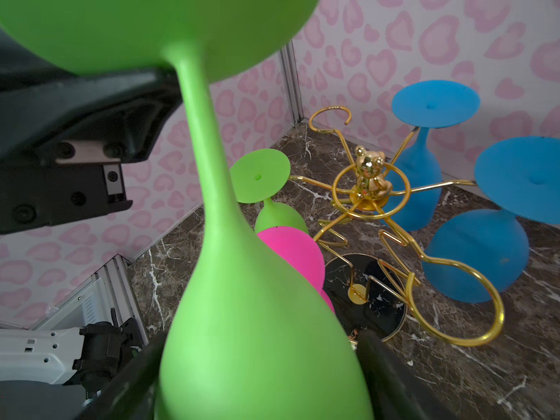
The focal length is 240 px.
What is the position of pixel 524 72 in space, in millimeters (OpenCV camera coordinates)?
(373, -199, 393)

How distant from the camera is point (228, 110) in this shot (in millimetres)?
694

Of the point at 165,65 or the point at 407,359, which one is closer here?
the point at 165,65

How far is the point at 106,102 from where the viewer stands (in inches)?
2.69

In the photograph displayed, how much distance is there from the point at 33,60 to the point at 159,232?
0.744 m

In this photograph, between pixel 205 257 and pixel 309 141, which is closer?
pixel 205 257

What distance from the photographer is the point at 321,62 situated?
656 millimetres

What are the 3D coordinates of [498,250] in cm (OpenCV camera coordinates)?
(20.0, 3.5, 23.2)

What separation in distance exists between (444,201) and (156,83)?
0.605 m

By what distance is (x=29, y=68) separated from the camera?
6.8 cm

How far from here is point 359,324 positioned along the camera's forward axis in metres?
0.412

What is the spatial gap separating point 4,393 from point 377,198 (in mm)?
877

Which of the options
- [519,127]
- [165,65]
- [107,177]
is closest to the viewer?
[165,65]

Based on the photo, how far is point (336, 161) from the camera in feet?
2.207

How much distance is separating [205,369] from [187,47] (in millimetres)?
78

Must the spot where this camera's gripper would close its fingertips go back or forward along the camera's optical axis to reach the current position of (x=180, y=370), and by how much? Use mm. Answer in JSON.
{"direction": "back", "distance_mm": 32}

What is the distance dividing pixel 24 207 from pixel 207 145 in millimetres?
96

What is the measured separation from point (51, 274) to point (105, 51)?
779 mm

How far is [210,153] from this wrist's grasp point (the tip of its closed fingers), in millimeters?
73

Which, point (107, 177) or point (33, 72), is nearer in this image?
point (33, 72)

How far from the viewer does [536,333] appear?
0.376m

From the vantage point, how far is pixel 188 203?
75.6 cm

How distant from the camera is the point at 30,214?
9.3cm

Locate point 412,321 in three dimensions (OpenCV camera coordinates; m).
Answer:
(0.223, 0.177, 0.417)

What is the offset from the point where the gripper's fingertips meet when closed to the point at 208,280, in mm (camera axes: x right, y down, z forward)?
(-12, -32, -28)

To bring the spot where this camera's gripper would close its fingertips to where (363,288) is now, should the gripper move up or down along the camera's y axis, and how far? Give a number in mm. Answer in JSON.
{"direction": "down", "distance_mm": 85}

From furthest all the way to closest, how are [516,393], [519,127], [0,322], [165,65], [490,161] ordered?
[0,322] > [519,127] > [516,393] > [490,161] > [165,65]
